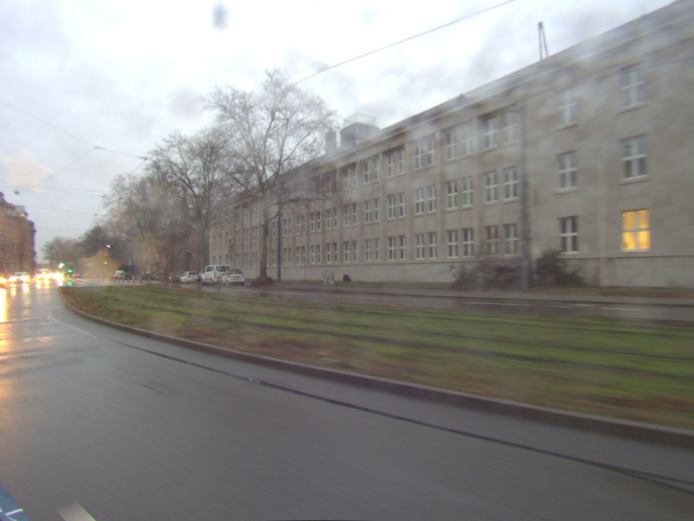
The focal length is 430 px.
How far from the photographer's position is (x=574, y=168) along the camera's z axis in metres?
24.5

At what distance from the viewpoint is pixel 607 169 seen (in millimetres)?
23002

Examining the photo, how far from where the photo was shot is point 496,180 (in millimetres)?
30924

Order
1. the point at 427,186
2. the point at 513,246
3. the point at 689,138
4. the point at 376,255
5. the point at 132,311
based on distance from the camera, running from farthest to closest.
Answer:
the point at 376,255 > the point at 427,186 > the point at 513,246 > the point at 689,138 > the point at 132,311

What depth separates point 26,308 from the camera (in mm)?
17338

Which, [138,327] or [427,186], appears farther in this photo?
[427,186]

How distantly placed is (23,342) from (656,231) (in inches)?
981

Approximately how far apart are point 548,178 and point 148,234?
195ft

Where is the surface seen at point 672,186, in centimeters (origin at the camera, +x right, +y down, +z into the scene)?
(1488, -330, 2076)

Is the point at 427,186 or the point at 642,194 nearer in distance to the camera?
the point at 642,194

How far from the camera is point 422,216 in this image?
112 ft

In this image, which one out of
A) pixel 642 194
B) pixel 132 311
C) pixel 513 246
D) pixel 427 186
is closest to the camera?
pixel 132 311

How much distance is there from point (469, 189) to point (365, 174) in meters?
12.1

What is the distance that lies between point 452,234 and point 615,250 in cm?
1107

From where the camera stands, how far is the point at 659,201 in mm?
21128

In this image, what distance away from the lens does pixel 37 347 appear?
806 cm

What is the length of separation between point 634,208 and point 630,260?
248cm

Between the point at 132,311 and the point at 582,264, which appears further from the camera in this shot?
the point at 582,264

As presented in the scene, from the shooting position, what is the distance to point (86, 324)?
38.3ft

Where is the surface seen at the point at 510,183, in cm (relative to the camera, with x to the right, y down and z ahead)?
(1033, -473, 2806)

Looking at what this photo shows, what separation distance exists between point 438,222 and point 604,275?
11.8 metres

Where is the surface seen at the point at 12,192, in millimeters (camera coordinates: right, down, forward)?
(-35918, -7057, 44475)

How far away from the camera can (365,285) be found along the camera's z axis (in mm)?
32940
